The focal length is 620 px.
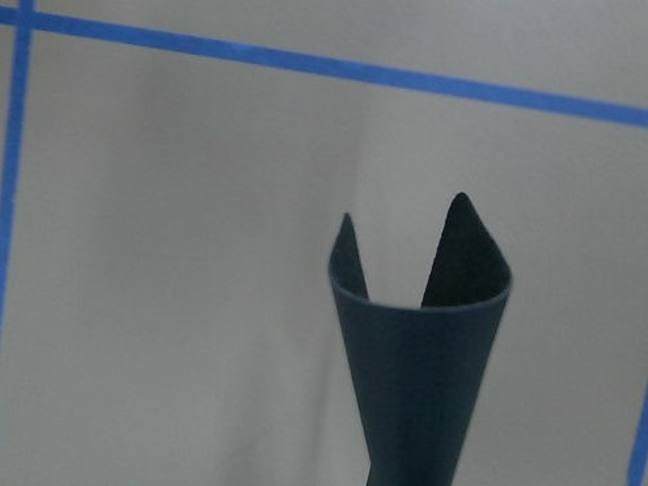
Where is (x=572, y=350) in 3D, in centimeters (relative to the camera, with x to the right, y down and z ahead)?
(14.4, 6.3, 34.9)

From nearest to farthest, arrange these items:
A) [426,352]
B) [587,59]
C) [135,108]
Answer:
[426,352]
[587,59]
[135,108]

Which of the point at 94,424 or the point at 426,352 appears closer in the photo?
the point at 426,352

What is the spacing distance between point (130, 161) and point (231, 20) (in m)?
0.099

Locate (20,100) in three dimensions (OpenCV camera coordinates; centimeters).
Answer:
(-17.5, -8.2, 36.6)

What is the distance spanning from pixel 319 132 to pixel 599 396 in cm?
22.3

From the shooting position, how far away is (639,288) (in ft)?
1.126

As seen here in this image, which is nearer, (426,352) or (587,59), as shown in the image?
(426,352)

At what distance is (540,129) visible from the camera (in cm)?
34.1

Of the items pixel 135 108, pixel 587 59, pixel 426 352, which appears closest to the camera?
pixel 426 352

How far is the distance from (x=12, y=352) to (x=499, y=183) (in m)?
0.306

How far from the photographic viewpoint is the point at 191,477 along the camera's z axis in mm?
375

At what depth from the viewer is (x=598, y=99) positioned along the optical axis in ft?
1.105

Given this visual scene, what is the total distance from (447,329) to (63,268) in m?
0.307

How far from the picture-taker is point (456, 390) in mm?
125

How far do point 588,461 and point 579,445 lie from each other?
1.2cm

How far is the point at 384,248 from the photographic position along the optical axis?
0.354 metres

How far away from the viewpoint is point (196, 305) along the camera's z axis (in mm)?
366

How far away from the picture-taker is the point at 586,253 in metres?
0.344

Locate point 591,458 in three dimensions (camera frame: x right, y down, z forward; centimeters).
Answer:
(15.8, 12.8, 35.4)

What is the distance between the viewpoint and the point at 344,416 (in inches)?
14.32

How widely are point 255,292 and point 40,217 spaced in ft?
0.439

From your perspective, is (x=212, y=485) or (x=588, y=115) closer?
(x=588, y=115)
